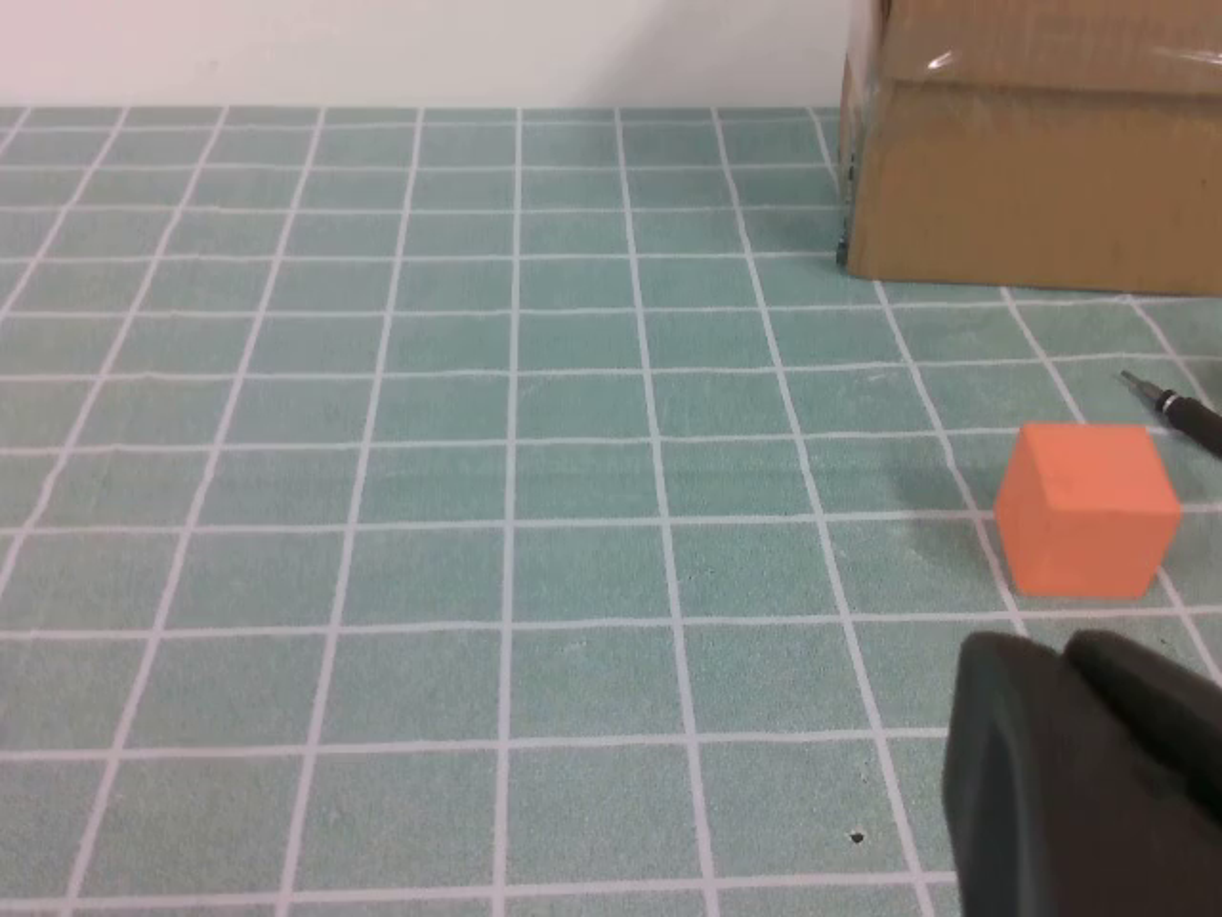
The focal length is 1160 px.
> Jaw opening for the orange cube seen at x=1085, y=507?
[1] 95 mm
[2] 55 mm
2
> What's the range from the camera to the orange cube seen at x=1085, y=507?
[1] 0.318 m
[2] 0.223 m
1
